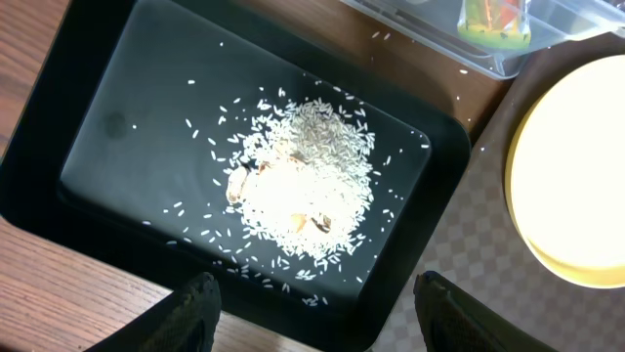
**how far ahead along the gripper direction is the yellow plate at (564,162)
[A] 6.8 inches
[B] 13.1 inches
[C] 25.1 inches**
A

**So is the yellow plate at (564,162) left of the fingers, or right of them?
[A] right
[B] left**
A

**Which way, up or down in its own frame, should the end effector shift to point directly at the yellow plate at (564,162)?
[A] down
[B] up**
A

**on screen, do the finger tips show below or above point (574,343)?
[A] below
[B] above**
B

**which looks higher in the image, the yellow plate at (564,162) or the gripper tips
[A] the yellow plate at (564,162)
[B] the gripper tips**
A

